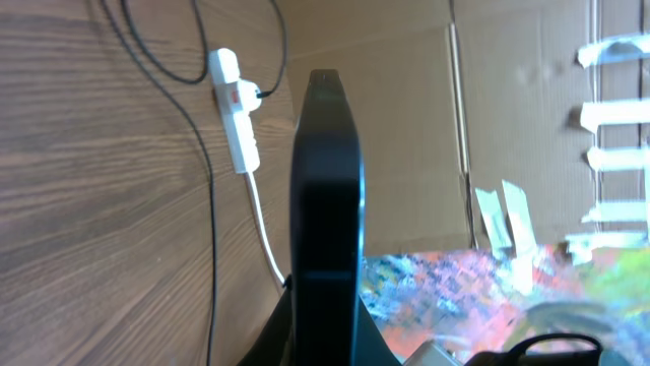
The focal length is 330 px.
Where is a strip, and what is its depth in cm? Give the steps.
Pixel: (620, 49)
Edges: (612, 38), (615, 62)
Size in the image = sqrt((615 - 612)^2 + (62 - 38)^2) = 24 px
True size ≈ 5.7 cm
Depth = focal length * true size / size in the image = 330 * 5.7 / 24 = 78.4 cm
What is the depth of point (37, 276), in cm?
25.5
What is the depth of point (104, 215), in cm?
31.7
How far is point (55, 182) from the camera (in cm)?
27.7
